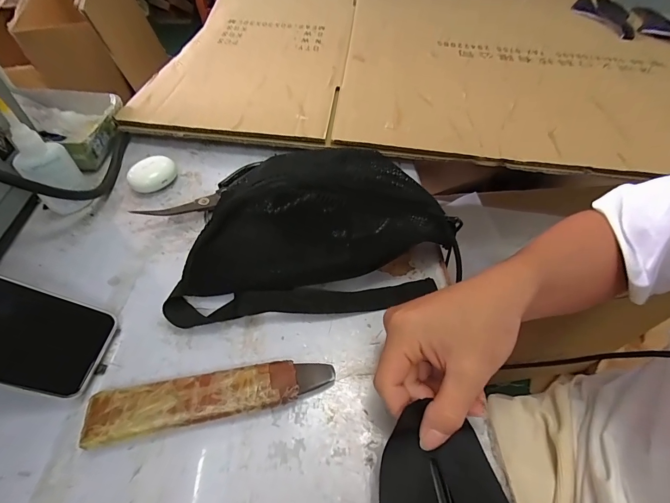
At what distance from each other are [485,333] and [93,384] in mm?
314

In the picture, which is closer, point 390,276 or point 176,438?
point 176,438

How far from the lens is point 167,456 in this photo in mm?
258

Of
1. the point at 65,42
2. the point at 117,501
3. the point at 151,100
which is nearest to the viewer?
the point at 117,501

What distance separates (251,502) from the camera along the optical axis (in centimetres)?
24.6

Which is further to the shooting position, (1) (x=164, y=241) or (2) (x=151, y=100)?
(2) (x=151, y=100)

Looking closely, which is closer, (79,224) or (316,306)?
(316,306)

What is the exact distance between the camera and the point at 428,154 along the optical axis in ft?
1.512

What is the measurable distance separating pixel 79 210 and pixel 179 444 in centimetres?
30.2

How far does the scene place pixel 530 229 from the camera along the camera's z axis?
36.97 inches

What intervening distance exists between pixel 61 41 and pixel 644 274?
1896 millimetres

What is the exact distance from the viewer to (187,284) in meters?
0.331

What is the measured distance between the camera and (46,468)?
0.828ft

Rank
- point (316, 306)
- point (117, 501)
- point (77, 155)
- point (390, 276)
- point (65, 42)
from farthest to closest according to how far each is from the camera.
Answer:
1. point (65, 42)
2. point (77, 155)
3. point (390, 276)
4. point (316, 306)
5. point (117, 501)

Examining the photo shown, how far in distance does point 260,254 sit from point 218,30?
59.1cm

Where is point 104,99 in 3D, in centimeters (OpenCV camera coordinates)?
(-32.8, -21.6, 49.2)

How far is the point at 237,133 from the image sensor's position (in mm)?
464

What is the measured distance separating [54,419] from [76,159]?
309 mm

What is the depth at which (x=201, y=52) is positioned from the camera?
61.0cm

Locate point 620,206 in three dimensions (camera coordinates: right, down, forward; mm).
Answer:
(296, -47, 357)

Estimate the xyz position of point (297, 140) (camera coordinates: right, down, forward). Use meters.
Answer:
(-0.050, -0.150, 0.465)

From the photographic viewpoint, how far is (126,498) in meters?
0.243

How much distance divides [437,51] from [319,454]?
0.704 m
